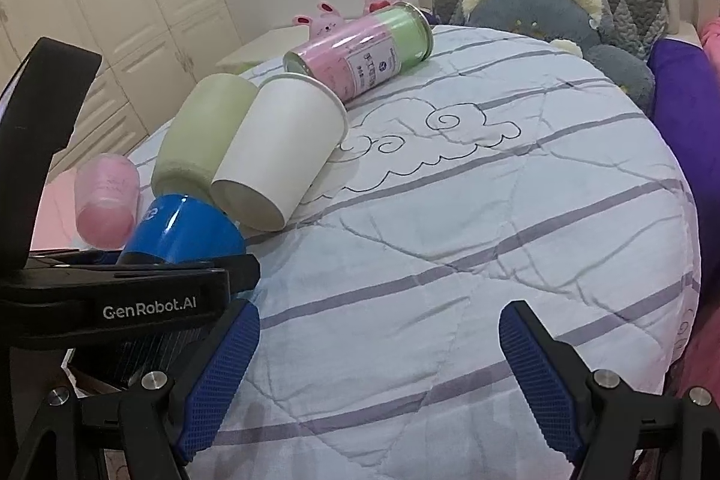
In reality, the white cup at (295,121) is 58 mm wide.
